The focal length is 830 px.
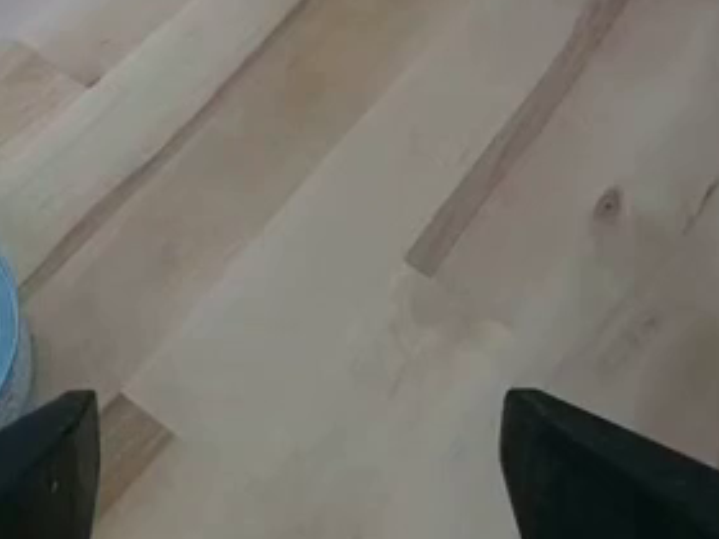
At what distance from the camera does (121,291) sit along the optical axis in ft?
0.868

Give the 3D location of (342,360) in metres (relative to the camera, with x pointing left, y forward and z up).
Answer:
(0.006, 0.268, -0.029)

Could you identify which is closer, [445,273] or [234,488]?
[234,488]

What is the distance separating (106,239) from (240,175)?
0.054m

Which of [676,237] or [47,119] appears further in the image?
[676,237]

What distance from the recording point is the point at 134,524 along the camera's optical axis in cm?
23.0

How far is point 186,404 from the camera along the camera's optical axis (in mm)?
250

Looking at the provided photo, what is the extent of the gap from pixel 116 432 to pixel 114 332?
0.033m

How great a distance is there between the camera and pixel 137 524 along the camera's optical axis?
0.230 meters

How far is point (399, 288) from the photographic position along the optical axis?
0.934 ft

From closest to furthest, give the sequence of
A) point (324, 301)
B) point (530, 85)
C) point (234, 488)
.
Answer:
point (234, 488), point (324, 301), point (530, 85)

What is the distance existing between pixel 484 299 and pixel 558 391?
0.125ft

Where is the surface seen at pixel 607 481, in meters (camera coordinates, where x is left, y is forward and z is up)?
(-0.024, 0.086, -0.021)

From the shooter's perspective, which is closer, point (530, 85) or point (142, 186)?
point (142, 186)

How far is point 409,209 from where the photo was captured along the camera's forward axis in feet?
0.990

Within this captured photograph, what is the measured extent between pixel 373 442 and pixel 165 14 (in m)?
0.189

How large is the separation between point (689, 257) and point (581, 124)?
6.4 centimetres

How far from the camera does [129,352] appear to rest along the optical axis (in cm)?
25.5

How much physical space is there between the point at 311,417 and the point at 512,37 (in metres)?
0.187

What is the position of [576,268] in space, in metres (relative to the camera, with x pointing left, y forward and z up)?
(-0.073, 0.302, 0.000)

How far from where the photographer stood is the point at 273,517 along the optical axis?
239 millimetres

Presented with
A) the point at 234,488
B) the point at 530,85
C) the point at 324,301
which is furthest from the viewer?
the point at 530,85

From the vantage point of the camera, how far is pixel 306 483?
0.808 ft
